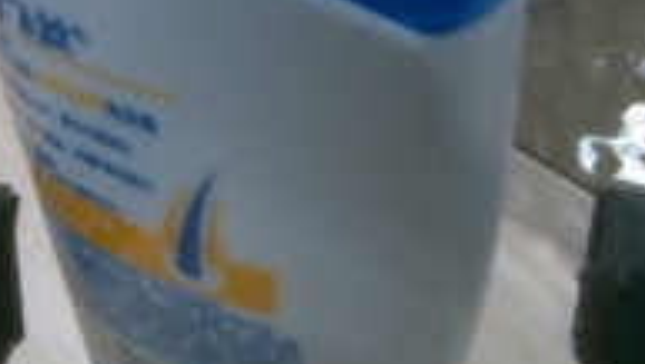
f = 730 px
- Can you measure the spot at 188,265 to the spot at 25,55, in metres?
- around 0.026 metres
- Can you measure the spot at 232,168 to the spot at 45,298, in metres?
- around 0.144 metres
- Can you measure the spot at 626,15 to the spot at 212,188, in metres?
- around 0.149 metres
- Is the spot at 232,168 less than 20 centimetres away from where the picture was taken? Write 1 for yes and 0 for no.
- 1
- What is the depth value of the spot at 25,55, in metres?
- around 0.063 metres
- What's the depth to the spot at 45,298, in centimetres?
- around 18.7 centimetres
